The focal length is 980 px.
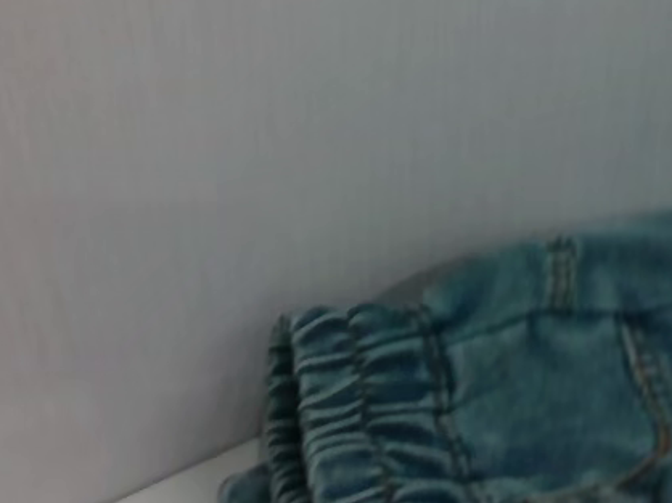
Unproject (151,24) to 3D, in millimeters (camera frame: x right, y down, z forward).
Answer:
(-41, -50, 215)

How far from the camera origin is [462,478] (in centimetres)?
29.2

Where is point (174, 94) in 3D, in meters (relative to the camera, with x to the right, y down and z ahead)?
(-0.038, -0.037, 0.230)

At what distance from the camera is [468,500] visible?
28.6 cm

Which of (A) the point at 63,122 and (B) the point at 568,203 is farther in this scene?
(B) the point at 568,203

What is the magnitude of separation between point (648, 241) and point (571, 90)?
8.3 centimetres

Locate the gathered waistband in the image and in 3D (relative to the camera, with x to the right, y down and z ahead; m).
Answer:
(352, 470), at (0.005, 0.063, 0.282)

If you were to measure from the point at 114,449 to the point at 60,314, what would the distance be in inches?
2.58

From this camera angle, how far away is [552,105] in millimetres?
301

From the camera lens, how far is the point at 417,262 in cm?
31.8

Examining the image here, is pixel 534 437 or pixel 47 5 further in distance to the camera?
pixel 534 437

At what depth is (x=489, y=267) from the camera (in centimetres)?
32.5

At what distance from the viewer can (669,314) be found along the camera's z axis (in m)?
0.351

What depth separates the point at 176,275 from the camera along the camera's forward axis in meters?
0.268

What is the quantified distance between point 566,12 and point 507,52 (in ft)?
0.067

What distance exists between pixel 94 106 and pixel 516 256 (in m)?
0.163

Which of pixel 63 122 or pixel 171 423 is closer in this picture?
pixel 63 122

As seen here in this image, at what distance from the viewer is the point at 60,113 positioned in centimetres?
21.8
